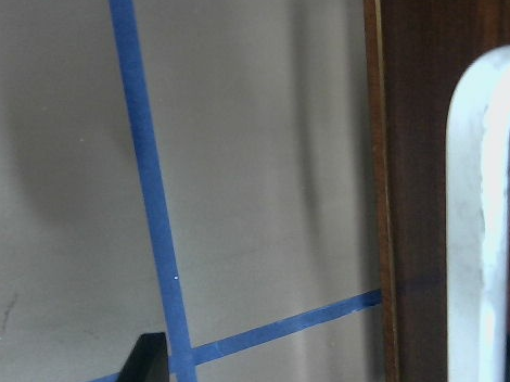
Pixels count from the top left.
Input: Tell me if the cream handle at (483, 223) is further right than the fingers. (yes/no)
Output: Yes
